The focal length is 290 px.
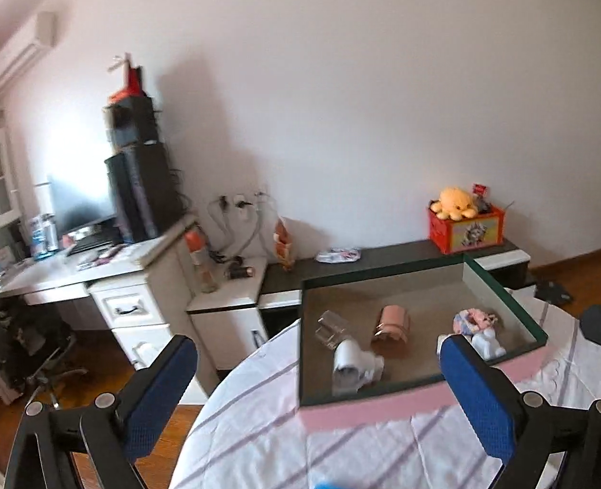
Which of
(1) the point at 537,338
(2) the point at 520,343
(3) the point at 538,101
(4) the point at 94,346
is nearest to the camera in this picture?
(1) the point at 537,338

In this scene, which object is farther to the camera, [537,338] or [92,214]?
[92,214]

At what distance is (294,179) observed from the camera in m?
1.299

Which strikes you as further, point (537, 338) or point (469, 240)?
point (469, 240)

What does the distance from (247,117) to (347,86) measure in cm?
45.8

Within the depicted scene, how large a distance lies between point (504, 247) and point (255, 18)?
154.1cm

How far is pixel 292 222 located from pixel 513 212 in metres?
1.207

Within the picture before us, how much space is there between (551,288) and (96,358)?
2930mm

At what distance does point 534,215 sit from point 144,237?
6.527ft

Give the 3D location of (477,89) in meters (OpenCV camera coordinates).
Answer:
(0.847, -0.766, 1.097)

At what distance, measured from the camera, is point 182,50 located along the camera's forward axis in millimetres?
1092

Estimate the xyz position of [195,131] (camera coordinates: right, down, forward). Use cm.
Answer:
(-48.8, -51.9, 123.1)

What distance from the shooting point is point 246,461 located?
236mm

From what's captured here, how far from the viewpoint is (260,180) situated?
51.44 inches

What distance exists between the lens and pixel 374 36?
1051 mm

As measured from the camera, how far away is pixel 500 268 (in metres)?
0.999

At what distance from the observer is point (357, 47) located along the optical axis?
107.8cm

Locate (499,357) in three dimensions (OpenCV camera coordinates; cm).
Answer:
(19.8, 11.2, 22.8)

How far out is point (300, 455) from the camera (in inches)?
9.36

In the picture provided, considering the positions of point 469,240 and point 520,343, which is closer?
point 520,343

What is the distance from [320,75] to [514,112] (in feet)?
3.335

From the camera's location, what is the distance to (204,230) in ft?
4.535

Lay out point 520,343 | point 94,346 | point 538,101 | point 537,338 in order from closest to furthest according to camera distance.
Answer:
point 537,338
point 520,343
point 538,101
point 94,346
